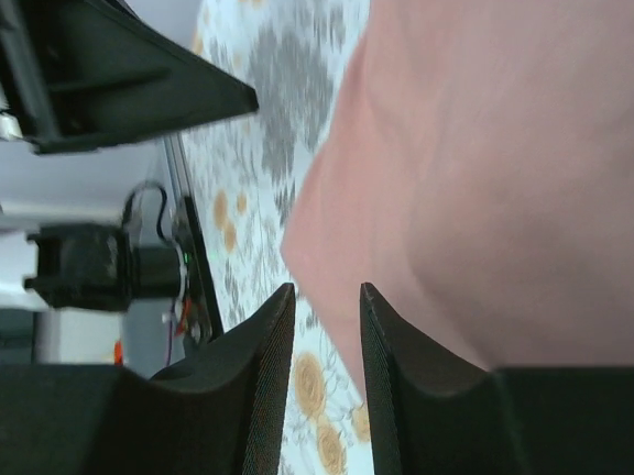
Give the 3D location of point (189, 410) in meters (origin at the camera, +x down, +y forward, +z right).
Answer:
(0.019, 0.047, -0.014)

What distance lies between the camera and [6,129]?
0.563 feet

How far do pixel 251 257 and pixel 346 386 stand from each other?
15.5 centimetres

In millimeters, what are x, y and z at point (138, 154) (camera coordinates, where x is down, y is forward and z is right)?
(-133, 699, -287)

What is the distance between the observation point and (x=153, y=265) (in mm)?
458

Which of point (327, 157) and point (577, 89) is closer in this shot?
point (577, 89)

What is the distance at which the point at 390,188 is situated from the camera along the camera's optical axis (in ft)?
0.713

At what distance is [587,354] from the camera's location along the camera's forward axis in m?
0.132

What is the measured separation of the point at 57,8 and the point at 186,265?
1.081ft

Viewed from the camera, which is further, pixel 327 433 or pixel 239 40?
pixel 239 40

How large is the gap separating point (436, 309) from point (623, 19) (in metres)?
0.119

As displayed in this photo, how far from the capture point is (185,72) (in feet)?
0.604

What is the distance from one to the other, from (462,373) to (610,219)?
0.090 m

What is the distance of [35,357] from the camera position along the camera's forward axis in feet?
7.131

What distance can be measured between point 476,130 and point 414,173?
4.0 cm

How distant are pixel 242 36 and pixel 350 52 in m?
0.188

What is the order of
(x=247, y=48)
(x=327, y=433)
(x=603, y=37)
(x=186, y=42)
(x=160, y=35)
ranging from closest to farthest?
(x=603, y=37) → (x=160, y=35) → (x=327, y=433) → (x=247, y=48) → (x=186, y=42)

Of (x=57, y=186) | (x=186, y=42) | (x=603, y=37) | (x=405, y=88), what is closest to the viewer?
(x=603, y=37)

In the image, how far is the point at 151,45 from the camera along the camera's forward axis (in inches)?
7.12

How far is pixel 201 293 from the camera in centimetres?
45.8

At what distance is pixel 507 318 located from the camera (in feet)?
0.502

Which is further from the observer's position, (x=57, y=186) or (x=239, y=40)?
(x=57, y=186)

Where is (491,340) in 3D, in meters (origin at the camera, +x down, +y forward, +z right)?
(0.038, 0.158, 0.065)
